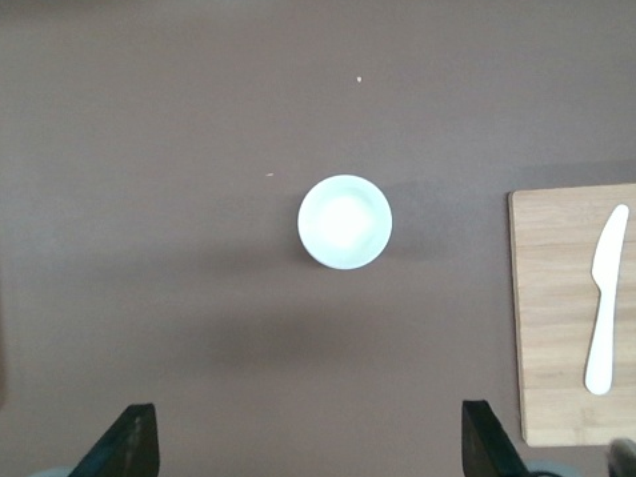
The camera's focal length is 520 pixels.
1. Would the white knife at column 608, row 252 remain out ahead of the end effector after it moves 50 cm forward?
No
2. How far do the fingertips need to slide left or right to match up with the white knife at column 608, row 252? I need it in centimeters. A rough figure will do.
right 26
